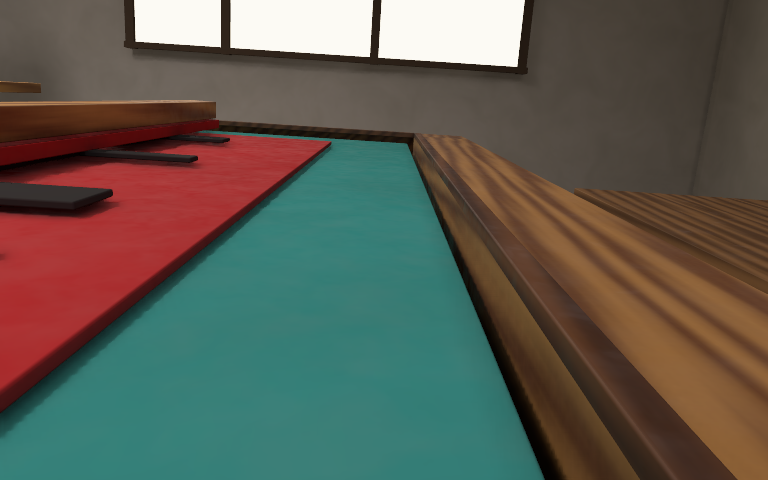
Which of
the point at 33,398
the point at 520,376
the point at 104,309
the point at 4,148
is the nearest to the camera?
the point at 33,398

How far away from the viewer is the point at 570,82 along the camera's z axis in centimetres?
510.6

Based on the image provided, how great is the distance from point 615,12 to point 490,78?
1166mm

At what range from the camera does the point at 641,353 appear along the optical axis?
27.4cm

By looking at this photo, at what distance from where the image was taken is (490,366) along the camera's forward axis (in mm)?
304

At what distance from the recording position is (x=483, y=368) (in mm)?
301

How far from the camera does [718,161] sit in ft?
16.207

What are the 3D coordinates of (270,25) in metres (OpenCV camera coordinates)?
(-0.950, -1.795, 4.910)

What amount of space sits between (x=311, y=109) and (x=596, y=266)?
4.958 meters

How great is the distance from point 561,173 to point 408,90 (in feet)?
5.135

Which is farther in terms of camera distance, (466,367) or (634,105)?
(634,105)

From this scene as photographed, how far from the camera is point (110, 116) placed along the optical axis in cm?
100.5

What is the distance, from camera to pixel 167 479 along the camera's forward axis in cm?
20.1

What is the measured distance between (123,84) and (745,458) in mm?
5680

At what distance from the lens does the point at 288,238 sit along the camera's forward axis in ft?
1.775

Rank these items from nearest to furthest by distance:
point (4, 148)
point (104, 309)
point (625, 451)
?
point (625, 451), point (104, 309), point (4, 148)

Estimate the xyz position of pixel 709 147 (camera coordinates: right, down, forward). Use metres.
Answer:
(2.824, -0.803, 5.091)

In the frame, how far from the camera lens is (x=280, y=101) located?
5162 millimetres

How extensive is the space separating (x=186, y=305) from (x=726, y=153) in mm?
5405

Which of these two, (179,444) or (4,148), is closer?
(179,444)

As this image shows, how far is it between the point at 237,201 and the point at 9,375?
0.414 meters

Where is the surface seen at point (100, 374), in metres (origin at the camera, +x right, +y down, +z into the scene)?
(-0.130, 0.062, 0.269)
